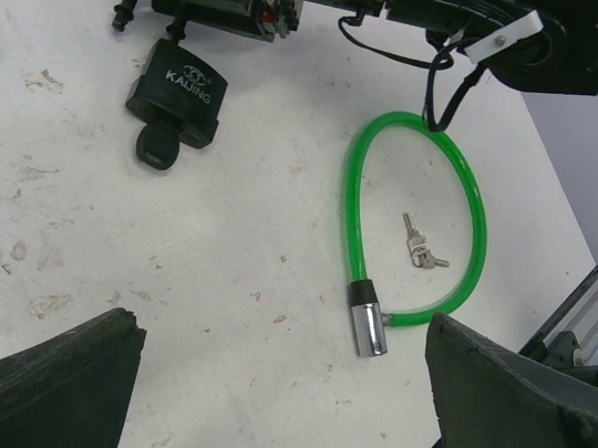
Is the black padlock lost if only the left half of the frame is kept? no
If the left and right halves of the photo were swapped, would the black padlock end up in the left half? no
